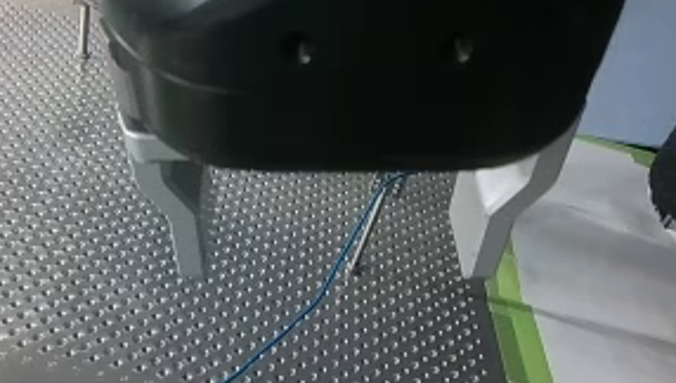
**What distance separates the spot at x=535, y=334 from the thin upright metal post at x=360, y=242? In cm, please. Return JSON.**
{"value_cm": 20.9}

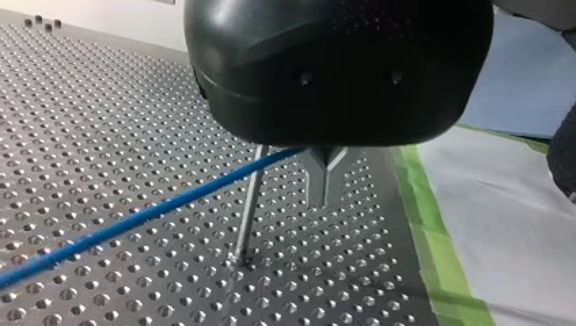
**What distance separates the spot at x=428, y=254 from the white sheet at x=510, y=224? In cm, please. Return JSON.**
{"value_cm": 15.8}

